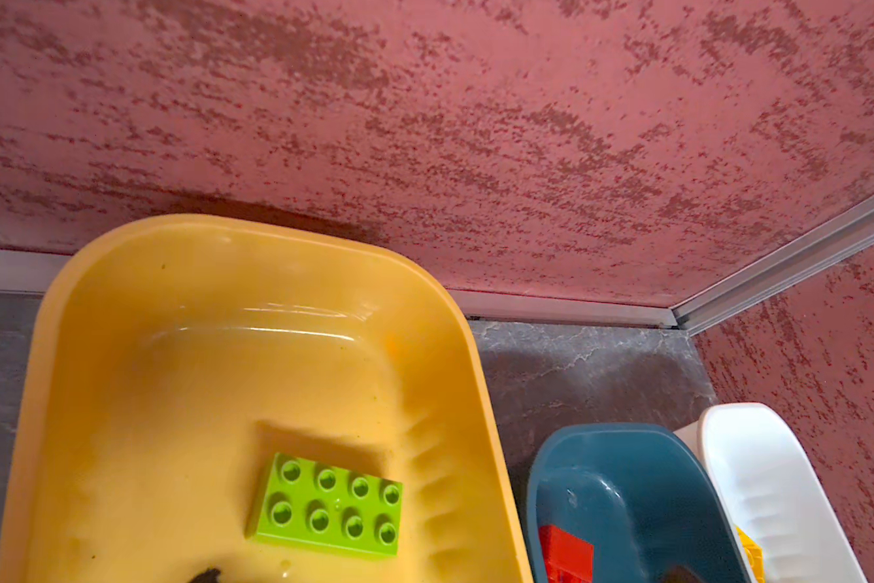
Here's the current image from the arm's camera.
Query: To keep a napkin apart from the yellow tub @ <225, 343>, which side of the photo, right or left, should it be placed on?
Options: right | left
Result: right
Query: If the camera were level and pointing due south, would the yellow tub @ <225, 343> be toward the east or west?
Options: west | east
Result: east
